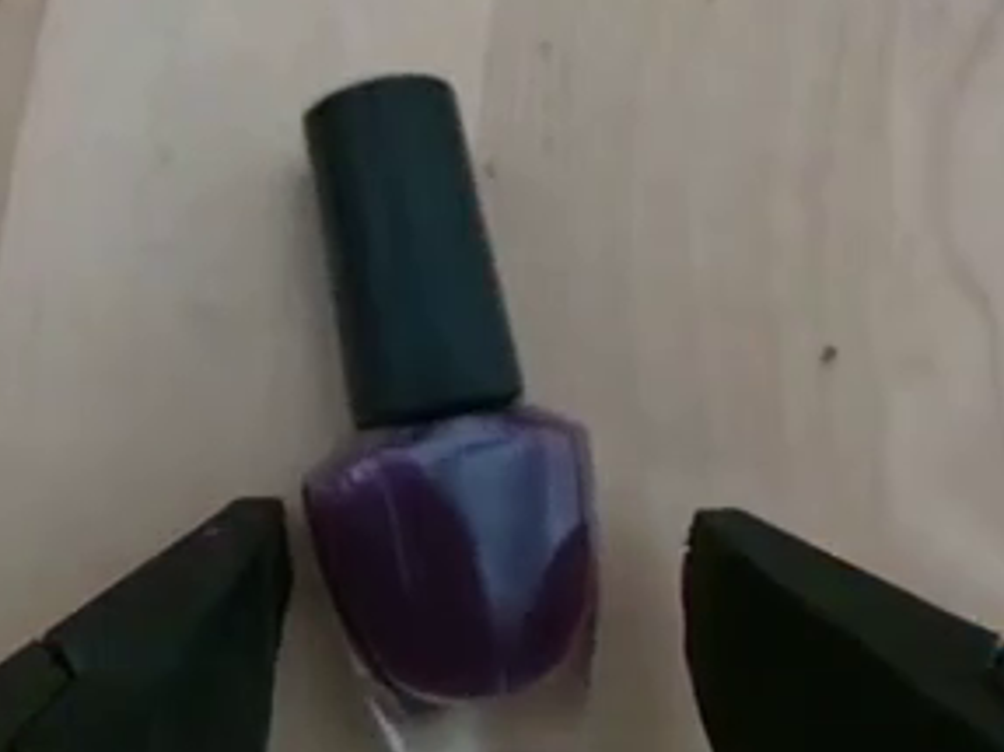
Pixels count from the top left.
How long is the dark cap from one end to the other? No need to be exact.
32 mm.
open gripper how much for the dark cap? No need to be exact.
14 mm.
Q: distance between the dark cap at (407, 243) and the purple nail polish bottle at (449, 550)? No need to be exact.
27 mm.
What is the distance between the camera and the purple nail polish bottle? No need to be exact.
92 mm.
